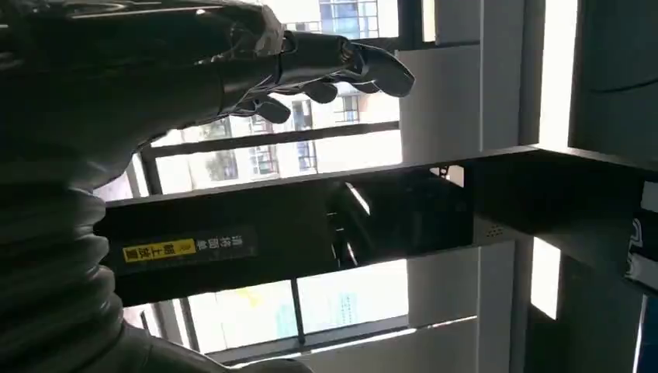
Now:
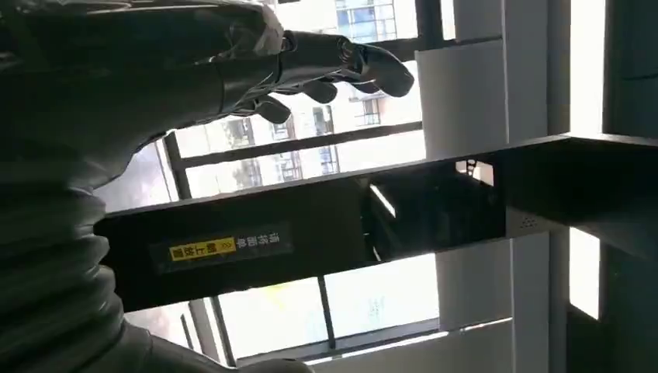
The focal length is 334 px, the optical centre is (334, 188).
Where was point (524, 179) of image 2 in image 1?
[492, 189]
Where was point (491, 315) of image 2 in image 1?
[457, 314]
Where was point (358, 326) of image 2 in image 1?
[328, 322]
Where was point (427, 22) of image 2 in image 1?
[409, 23]
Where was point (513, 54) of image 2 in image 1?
[490, 60]
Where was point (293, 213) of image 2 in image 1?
[260, 214]
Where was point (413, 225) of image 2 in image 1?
[383, 231]
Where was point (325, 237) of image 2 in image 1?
[293, 240]
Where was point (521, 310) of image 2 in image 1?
[485, 309]
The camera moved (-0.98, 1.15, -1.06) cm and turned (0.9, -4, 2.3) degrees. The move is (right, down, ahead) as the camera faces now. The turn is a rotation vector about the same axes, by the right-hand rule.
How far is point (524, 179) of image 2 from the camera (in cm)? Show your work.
In image 1: (492, 189)
Lens distortion: small
With the camera's turn undone = (492, 189) rotated by (-0.9, 4, -2.3) degrees = (522, 187)
Parallax in y = 187 - 179 = 8 px, too small to triangulate
Estimated depth: about 48.7 cm
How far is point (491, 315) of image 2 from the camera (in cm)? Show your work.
In image 1: (457, 314)
Lens distortion: small
With the camera's turn undone = (457, 314) rotated by (-0.9, 4, -2.3) degrees = (490, 318)
Parallax in y = 318 - 315 = 3 px, too small to triangulate
Estimated depth: about 250.1 cm
